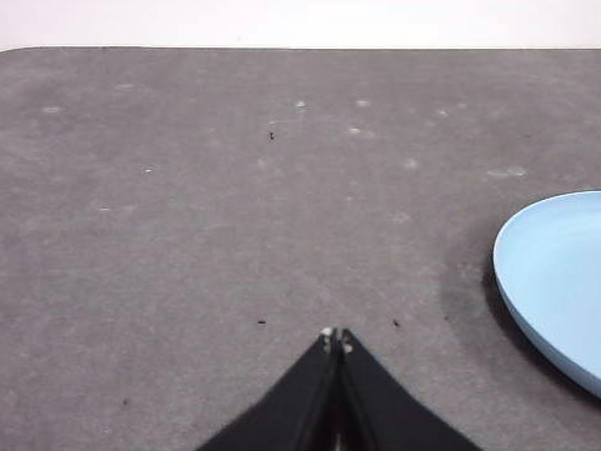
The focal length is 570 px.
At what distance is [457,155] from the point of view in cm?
48.1

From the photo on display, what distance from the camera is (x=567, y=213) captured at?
1.183 feet

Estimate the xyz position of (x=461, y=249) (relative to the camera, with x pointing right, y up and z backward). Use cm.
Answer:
(10.5, -1.6, -36.4)

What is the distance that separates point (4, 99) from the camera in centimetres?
58.1

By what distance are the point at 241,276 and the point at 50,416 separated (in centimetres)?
12.3

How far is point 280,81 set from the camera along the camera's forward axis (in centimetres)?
63.5

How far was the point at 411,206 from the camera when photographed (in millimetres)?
410

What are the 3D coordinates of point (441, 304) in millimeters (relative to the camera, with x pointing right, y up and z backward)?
(80, -45, -318)

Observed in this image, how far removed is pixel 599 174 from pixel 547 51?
35.1 cm

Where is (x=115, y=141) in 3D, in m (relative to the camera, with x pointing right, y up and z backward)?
(-0.157, 0.071, -0.498)

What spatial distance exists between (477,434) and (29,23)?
0.714m

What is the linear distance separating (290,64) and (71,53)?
26.6 centimetres

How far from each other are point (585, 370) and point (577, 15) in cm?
63.7

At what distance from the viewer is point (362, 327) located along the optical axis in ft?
0.993

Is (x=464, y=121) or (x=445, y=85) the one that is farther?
(x=445, y=85)

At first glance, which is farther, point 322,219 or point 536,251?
point 322,219

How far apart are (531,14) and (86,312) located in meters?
0.670

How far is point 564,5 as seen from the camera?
72.4 cm

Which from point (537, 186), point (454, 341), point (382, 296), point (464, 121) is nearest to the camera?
point (454, 341)

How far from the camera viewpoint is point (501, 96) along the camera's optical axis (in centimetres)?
59.9

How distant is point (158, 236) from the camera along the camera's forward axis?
0.376 metres

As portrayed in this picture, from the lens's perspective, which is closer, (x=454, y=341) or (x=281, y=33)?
(x=454, y=341)

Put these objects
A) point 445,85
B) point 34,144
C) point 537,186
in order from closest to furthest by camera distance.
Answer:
1. point 537,186
2. point 34,144
3. point 445,85
